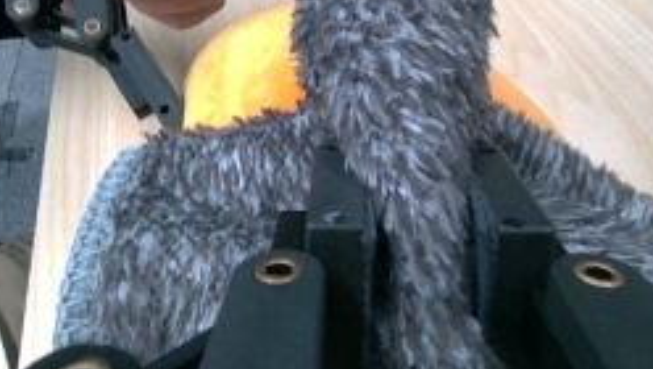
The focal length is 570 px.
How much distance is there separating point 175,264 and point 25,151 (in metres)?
1.475

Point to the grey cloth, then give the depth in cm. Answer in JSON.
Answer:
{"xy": [409, 98], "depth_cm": 8.6}

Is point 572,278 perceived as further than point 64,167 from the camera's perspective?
No

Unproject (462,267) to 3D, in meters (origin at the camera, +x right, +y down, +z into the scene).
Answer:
(0.019, 0.012, 0.081)

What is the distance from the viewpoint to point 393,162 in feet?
0.275

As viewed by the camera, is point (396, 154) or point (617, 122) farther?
point (617, 122)

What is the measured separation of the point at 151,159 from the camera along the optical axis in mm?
101

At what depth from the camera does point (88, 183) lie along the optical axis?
0.914ft

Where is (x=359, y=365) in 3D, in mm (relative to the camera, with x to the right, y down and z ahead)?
(4, 24, 78)

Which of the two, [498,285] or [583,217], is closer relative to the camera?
[498,285]

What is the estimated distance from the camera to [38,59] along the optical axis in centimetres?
164.3

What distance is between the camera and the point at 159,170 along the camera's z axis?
10.0cm

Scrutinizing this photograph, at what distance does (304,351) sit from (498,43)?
0.901ft

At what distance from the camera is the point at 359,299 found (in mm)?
76

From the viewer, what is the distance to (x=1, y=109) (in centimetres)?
151.1

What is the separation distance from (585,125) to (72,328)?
9.00 inches

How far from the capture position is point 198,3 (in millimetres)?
256
